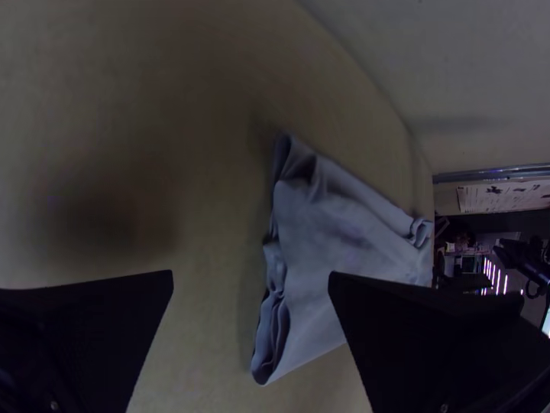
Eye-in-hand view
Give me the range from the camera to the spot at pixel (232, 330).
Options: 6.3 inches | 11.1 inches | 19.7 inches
6.3 inches

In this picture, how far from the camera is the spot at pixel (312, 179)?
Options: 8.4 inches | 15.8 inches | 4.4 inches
8.4 inches

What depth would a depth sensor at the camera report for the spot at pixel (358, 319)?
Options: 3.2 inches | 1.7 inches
3.2 inches

